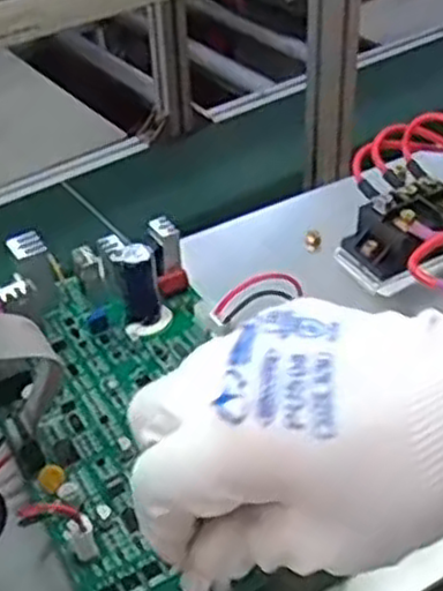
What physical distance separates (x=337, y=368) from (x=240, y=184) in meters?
0.915

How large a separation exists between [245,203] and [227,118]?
0.235 m

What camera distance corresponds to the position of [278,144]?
45.92 inches

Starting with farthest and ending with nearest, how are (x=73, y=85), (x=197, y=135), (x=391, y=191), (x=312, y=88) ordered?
1. (x=73, y=85)
2. (x=197, y=135)
3. (x=312, y=88)
4. (x=391, y=191)

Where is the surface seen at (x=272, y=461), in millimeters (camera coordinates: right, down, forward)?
(14, 45, 227)

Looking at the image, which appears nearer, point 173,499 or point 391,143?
point 173,499

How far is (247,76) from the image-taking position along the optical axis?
1478 mm

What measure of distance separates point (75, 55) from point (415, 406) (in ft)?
4.706

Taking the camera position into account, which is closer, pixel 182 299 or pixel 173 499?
pixel 173 499

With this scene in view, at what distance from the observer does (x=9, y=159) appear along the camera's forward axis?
53.51 inches

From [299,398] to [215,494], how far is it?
1.45 inches

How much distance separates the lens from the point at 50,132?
136.7 cm

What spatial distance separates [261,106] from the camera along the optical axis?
49.48 inches

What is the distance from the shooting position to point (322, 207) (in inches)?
19.86

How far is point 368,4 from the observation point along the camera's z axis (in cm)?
169.2

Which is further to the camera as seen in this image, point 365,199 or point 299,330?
point 365,199

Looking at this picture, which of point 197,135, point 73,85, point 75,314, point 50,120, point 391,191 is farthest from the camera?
point 73,85

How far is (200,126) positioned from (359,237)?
831 mm

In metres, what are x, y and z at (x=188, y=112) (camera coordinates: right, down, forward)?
(-0.049, -0.276, 1.251)

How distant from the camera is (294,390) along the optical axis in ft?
0.760

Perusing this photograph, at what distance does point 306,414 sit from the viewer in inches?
8.95

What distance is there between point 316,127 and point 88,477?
69.6 centimetres

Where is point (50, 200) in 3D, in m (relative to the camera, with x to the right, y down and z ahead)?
(-0.232, -0.129, 1.128)
